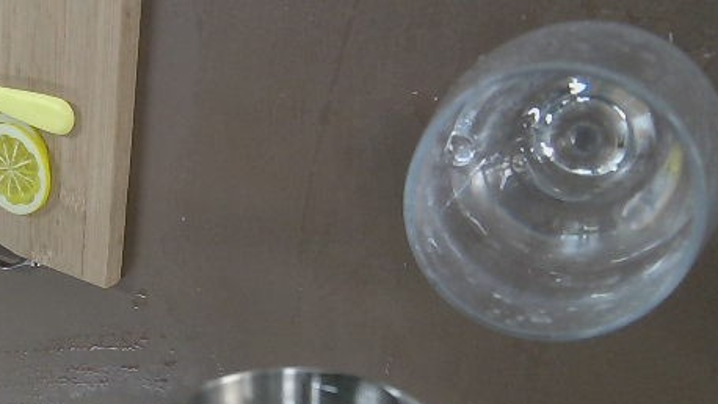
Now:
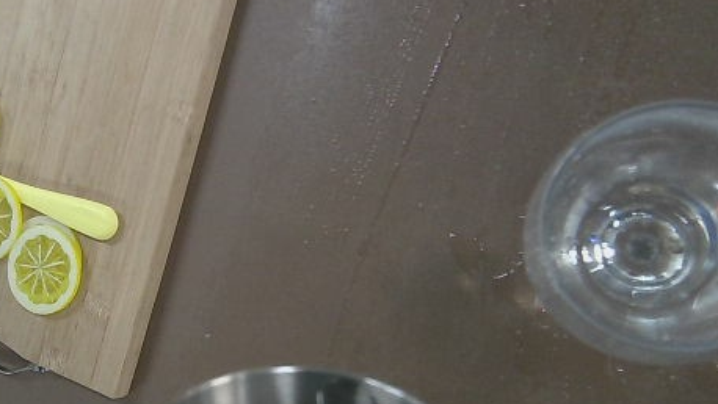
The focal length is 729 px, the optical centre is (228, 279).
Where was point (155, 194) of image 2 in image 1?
[105, 80]
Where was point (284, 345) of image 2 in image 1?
[258, 223]
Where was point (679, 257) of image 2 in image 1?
[619, 152]
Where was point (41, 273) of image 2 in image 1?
[12, 173]
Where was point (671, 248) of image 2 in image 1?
[615, 138]
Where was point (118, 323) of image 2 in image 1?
[95, 216]
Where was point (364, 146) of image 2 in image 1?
[312, 0]
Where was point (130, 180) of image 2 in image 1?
[77, 66]
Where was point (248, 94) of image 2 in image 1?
out of view
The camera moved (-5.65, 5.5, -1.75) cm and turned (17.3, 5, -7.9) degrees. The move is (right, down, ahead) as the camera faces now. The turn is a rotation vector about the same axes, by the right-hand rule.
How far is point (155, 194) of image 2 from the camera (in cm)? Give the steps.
In image 1: (105, 80)
Lens distortion: small
Without the rotation = (105, 80) rotated by (-17.3, -5, 7.9) degrees = (57, 284)
Shift in x = 57 − 155 = -98 px
Pixels from centre = 57 − 228 = -171 px
Depth = (focal length × move right − pixels from centre × move ahead) ÷ shift = (729 × (-5.65) − (-171) × (-1.75)) ÷ (-98) = (-4118.85 − 299.25) ÷ (-98) = -4418.1 ÷ (-98) = 45.1 cm
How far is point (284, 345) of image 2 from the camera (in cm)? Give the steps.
In image 1: (258, 223)
Lens distortion: small
Without the rotation = (258, 223) rotated by (-17.3, -5, 7.9) degrees = (186, 446)
Shift in y = 446 − 345 = 101 px
Pixels from centre = 446 − 279 = 167 px
Depth = (focal length × move down − pixels from centre × move ahead) ÷ shift = (729 × 5.5 − 167 × (-1.75)) ÷ 101 = (4009.5 − (-292.25)) ÷ 101 = 4301.75 ÷ 101 = 42.6 cm
